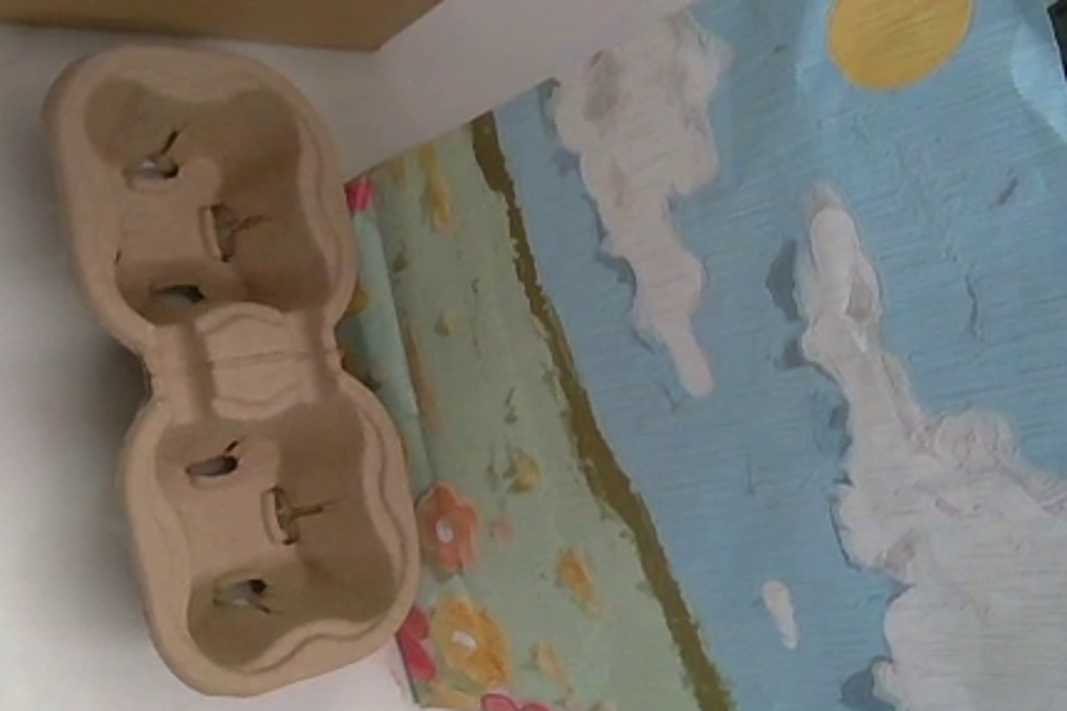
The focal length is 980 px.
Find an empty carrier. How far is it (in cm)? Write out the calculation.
Location: (233, 397)
Edges: (173, 49), (304, 677)
Apparent span = √((304 - 173)² + (677 - 49)²) = 642 px
True span ≈ 20.9 cm
Distance from the camera = focal length · true span / apparent span = 980 · 20.9 / 642 = 31.9 cm
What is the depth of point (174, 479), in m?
0.338
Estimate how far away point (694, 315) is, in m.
0.261
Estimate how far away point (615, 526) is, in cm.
29.6
